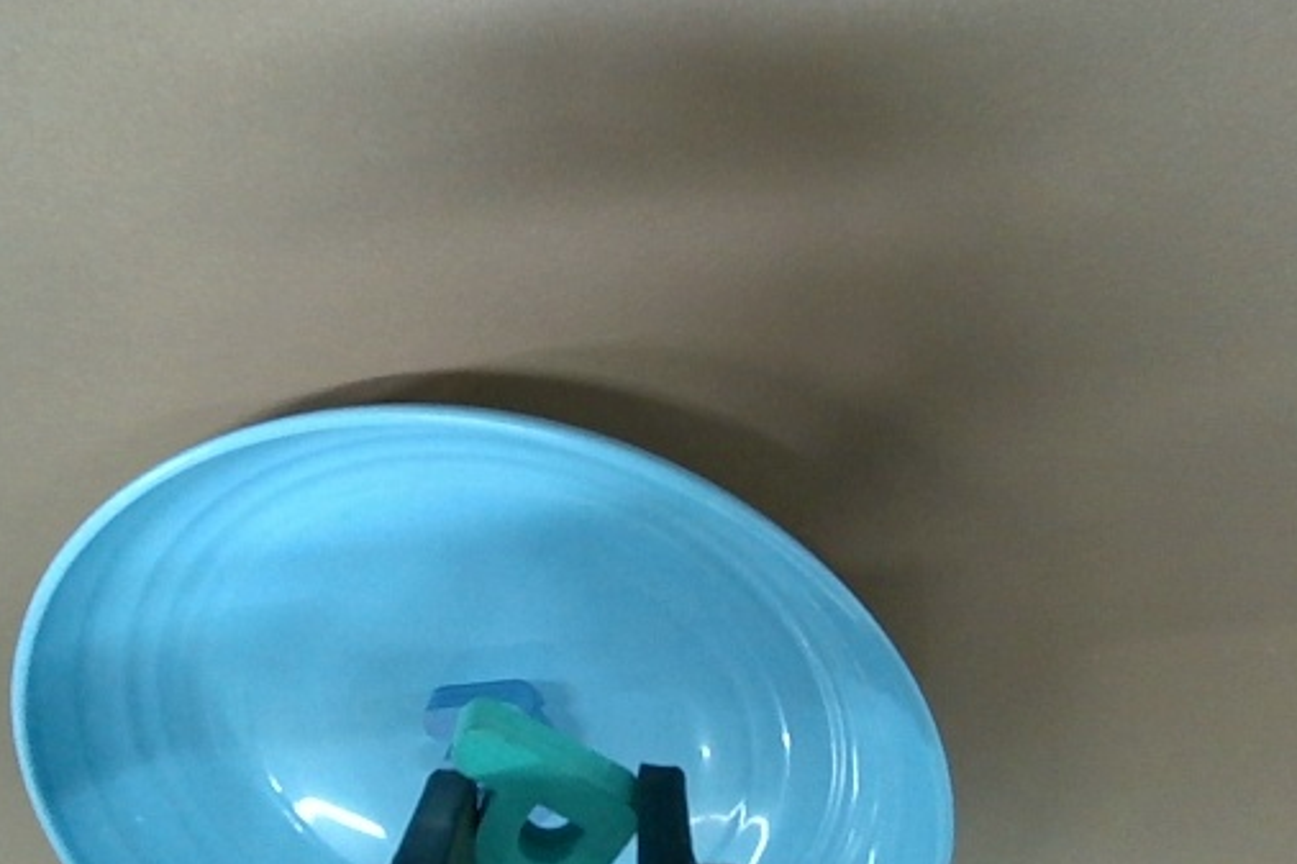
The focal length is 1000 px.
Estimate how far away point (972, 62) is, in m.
0.16
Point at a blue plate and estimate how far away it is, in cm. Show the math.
Location: (244, 631)
Edges: (13, 678), (900, 662)
Size in the image = √((900 − 13)² + (678 − 662)²) = 887 px
Real size ≈ 17.4 cm
Depth = focal length × real size / size in the image = 1000 × 17.4 / 887 = 19.6 cm
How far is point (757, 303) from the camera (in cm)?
17.8
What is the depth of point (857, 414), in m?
0.19
